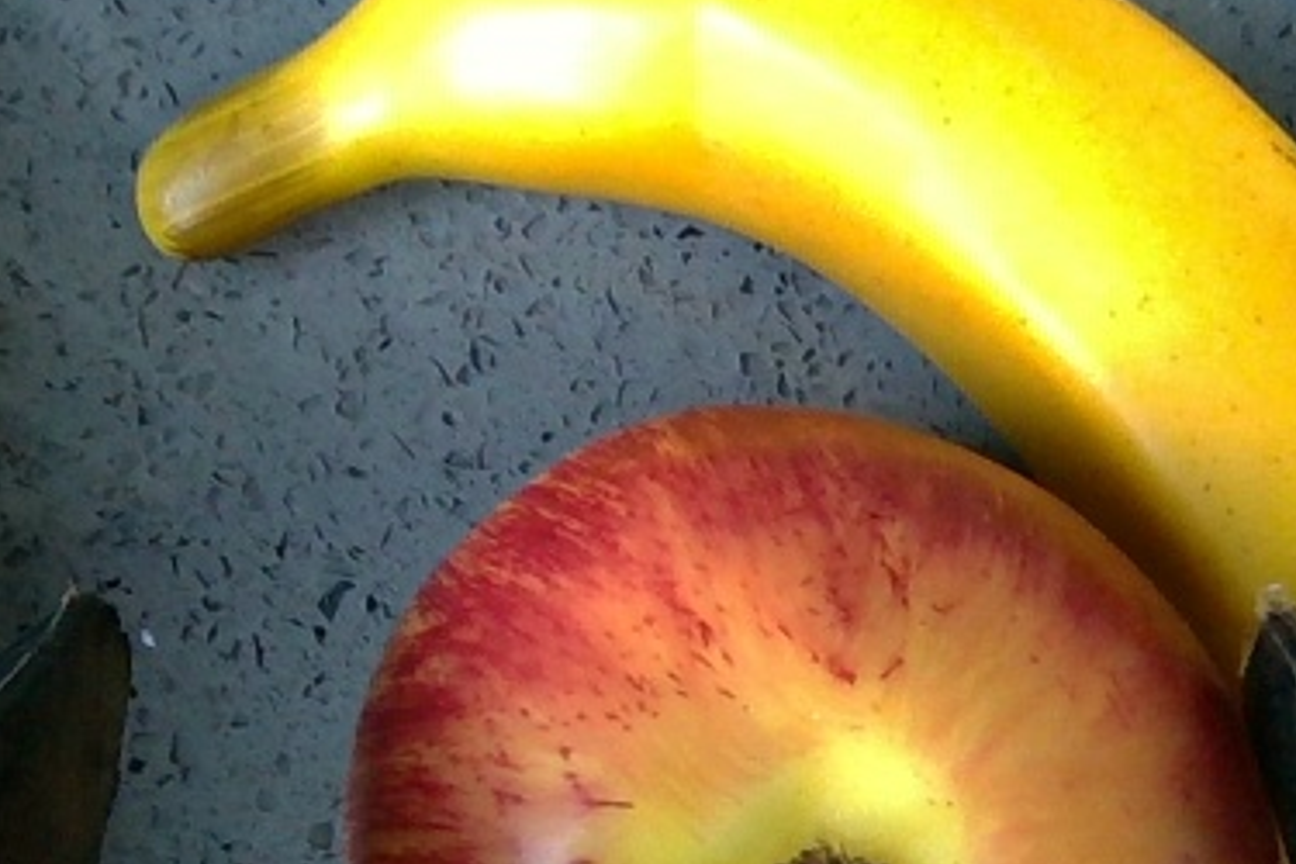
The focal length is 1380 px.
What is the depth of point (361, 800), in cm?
9.8
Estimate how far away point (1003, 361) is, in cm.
13.4
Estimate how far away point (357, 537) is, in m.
0.157
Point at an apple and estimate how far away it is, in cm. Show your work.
Position in the image: (806, 817)
Edges: (350, 784), (1259, 784)
Size in pixels = 1259 − 350 = 909 px
Actual size ≈ 6.2 cm
Depth = focal length × actual size / size in pixels = 1380 × 6.2 / 909 = 9.4 cm
